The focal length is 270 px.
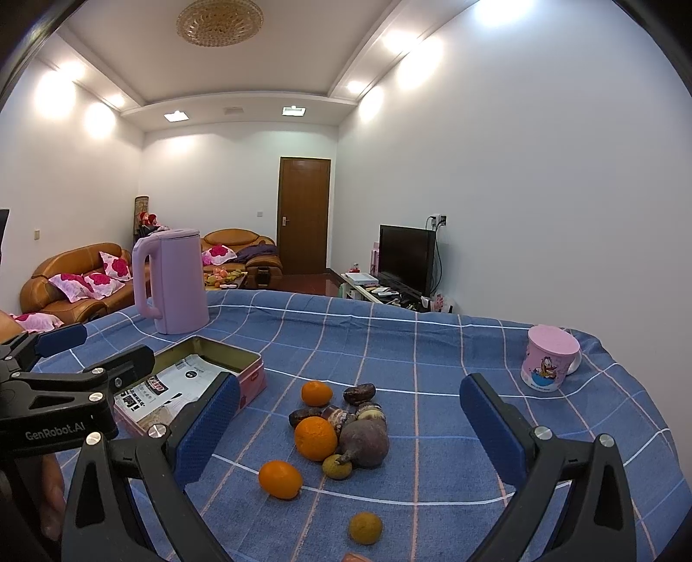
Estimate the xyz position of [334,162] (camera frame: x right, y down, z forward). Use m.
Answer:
(-0.250, -2.367, 4.227)

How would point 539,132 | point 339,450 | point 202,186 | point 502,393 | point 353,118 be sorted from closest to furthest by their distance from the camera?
point 339,450 < point 502,393 < point 539,132 < point 353,118 < point 202,186

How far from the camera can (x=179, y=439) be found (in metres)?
0.061

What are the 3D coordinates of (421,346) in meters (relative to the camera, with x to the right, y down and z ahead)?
(0.133, 0.090, 0.467)

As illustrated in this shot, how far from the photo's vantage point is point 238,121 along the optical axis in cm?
350.2

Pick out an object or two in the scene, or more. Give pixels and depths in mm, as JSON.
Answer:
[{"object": "loose fruits", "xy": [315, 439], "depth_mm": 224}, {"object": "blue checked bench", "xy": [432, 346], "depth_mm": 465}]

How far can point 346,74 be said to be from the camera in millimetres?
2290

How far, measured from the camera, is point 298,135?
12.853 feet

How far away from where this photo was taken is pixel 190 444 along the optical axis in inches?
2.49

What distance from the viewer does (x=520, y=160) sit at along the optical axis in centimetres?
98.5

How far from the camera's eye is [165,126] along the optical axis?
303.0 cm

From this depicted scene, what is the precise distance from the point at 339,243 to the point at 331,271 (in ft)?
2.122

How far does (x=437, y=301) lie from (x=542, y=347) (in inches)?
51.50

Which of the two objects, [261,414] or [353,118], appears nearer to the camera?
[261,414]

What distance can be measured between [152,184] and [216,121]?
60.12 inches

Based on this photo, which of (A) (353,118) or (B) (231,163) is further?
(B) (231,163)

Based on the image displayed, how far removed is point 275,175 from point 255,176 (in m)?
0.331

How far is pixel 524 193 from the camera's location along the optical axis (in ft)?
3.322
